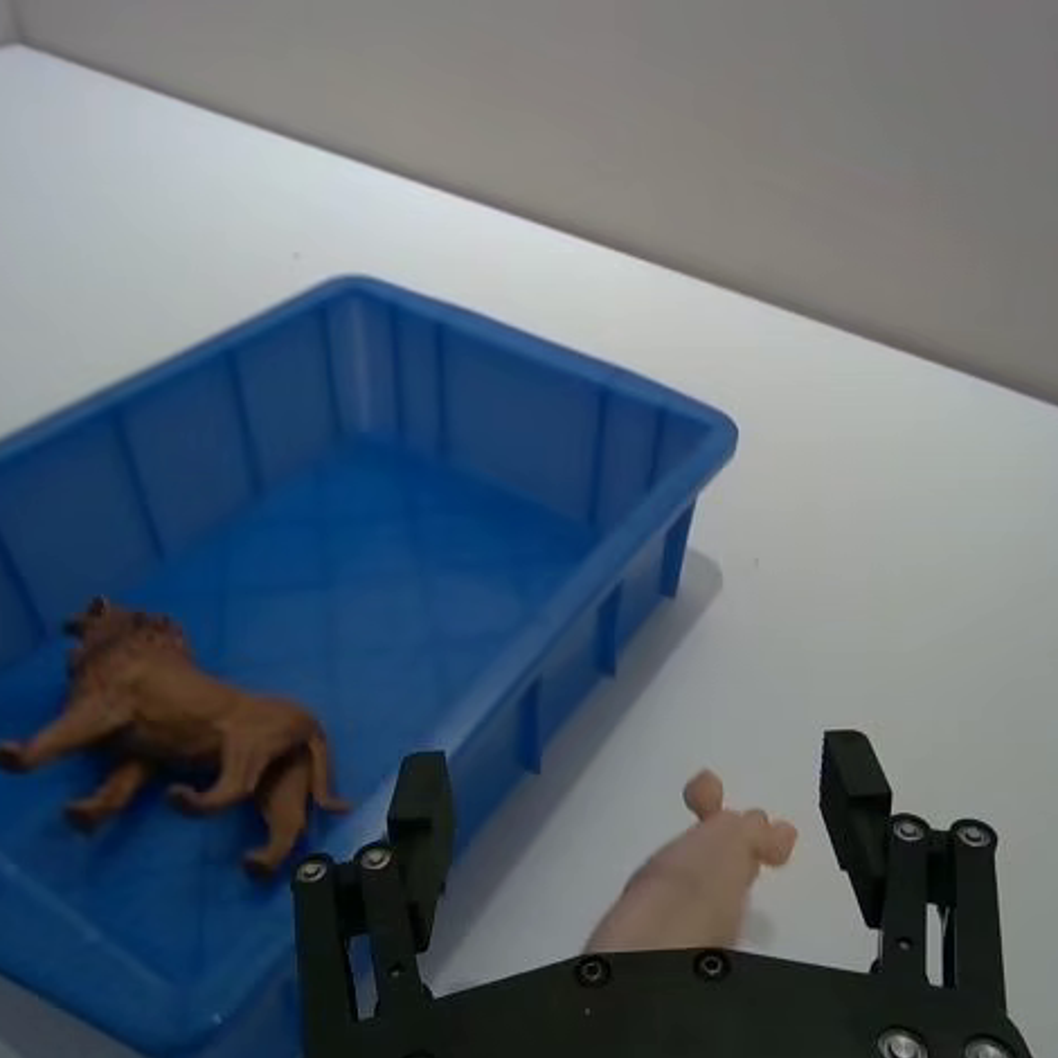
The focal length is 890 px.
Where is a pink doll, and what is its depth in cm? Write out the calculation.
Location: (687, 885)
Opposite edges: (647, 861), (744, 923)
Apparent size = sqrt((744 - 647)^2 + (923 - 861)^2) = 115 px
Real size: about 2.7 cm
Distance = focal length * real size / apparent size = 890 * 2.7 / 115 = 20.9 cm
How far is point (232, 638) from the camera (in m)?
0.298
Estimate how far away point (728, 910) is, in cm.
20.6
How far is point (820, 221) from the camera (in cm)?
50.5
